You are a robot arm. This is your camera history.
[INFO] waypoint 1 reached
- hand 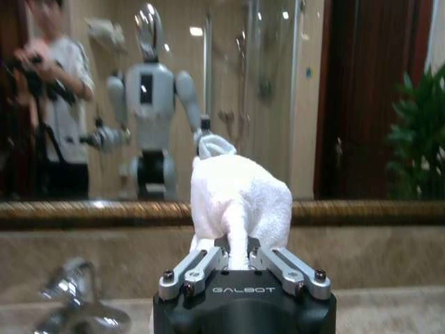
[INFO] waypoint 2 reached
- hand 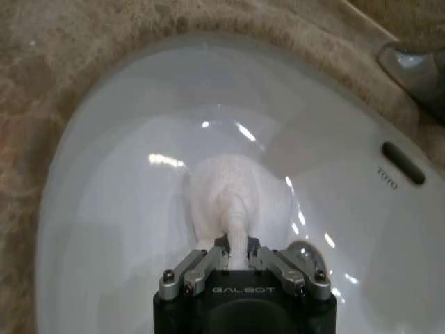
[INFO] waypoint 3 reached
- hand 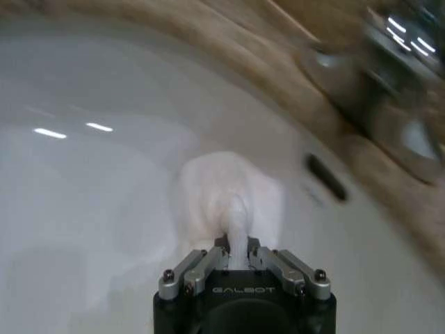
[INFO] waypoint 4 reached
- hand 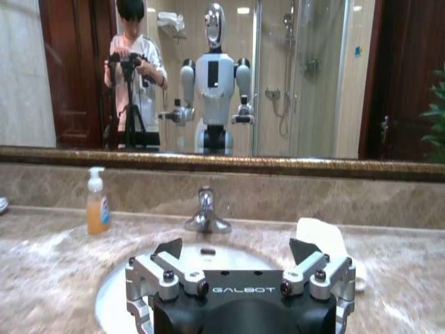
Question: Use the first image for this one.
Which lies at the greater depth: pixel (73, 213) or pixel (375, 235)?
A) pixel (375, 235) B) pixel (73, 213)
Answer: A

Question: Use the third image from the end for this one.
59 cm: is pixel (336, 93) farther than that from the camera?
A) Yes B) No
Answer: B

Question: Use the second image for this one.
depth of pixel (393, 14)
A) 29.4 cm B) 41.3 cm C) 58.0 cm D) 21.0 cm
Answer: A

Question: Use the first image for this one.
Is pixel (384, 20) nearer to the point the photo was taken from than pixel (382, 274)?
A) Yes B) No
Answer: B

